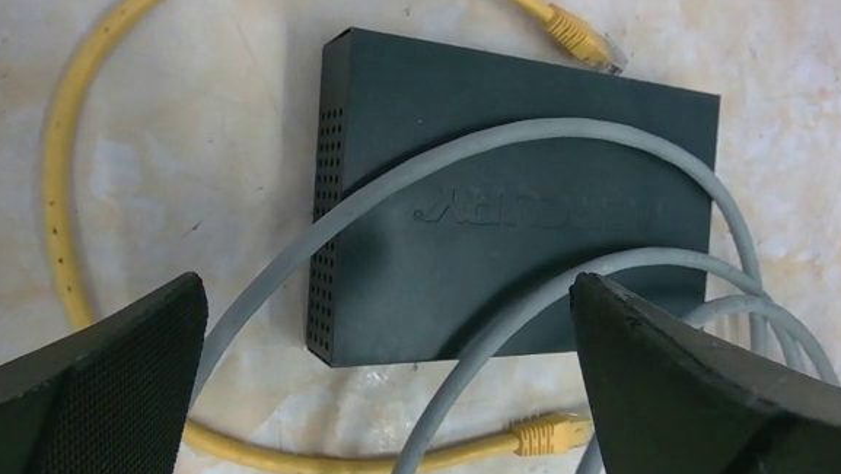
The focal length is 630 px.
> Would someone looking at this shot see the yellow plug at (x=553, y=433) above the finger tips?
no
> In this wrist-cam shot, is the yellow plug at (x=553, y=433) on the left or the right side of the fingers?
right
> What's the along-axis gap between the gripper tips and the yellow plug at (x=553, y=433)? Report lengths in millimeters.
9
